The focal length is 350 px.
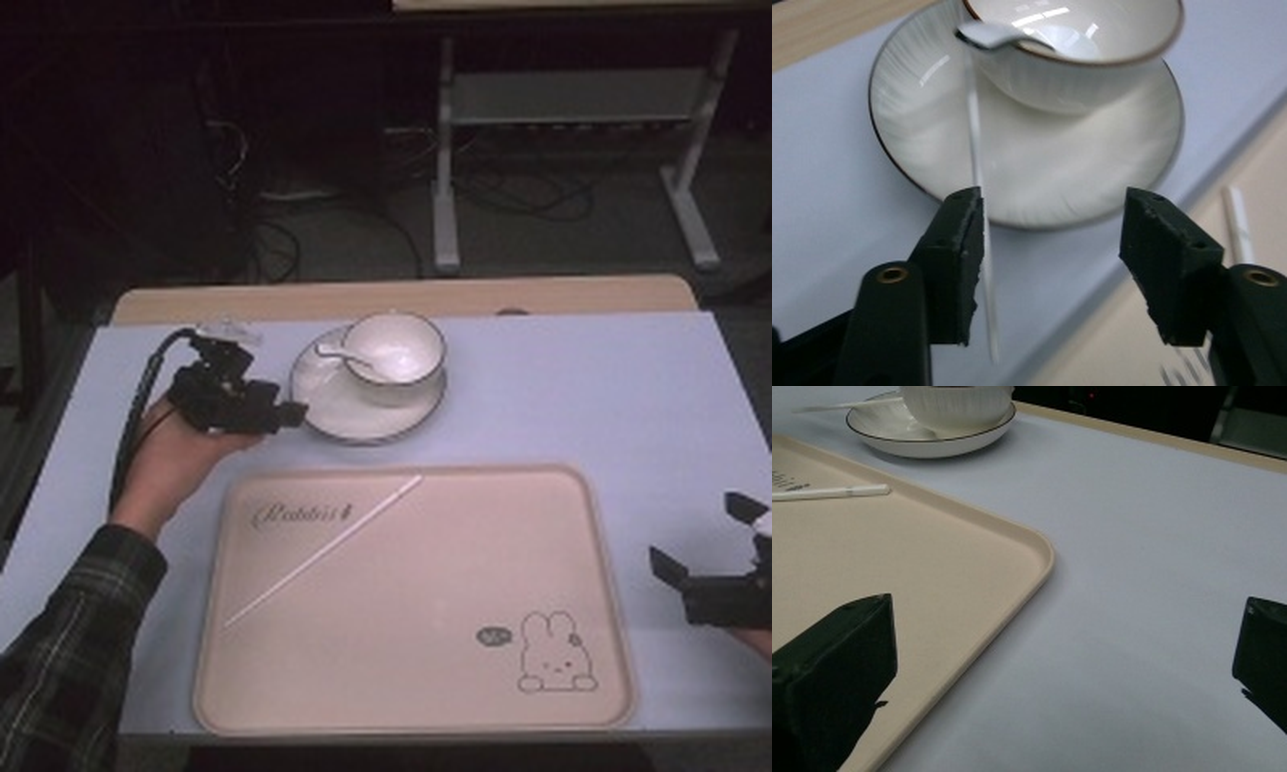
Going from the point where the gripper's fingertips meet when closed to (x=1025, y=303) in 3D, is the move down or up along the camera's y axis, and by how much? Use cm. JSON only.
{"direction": "down", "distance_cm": 4.9}

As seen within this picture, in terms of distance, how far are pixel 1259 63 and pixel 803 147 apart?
0.340 m

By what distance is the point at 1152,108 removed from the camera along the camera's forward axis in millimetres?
220

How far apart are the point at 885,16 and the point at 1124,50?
19.8 centimetres

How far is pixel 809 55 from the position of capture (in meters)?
0.259

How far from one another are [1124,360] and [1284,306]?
12.3 cm

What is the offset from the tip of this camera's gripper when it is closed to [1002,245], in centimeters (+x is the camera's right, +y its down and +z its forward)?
(-2.2, 2.1, 7.6)

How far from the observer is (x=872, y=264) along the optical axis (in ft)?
0.580

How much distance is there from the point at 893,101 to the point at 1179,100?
169mm

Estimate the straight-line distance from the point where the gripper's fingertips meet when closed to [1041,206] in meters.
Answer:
0.075

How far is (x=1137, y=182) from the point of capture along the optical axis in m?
0.192

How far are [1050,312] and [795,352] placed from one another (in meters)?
0.132

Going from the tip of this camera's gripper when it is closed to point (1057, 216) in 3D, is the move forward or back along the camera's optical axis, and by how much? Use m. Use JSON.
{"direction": "forward", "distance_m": 0.065}

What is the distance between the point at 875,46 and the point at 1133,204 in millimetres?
226

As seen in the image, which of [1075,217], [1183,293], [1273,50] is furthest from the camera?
[1273,50]

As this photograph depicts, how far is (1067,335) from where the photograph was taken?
0.167 m

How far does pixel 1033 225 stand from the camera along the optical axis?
166 millimetres

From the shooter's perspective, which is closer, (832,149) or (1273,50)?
(832,149)

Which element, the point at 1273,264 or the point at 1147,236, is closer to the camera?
the point at 1147,236

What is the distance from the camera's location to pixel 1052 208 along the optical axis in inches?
7.35

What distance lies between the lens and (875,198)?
0.193m

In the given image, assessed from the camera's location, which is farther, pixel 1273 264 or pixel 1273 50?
pixel 1273 50

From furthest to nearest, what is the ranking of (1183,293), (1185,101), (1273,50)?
(1273,50)
(1185,101)
(1183,293)

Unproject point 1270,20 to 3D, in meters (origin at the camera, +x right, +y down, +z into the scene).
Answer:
(0.216, -0.155, 0.315)

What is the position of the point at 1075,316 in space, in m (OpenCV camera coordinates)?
(0.023, 0.062, 0.176)

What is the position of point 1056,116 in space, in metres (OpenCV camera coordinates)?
(0.017, -0.049, 0.224)

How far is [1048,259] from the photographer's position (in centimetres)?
19.0
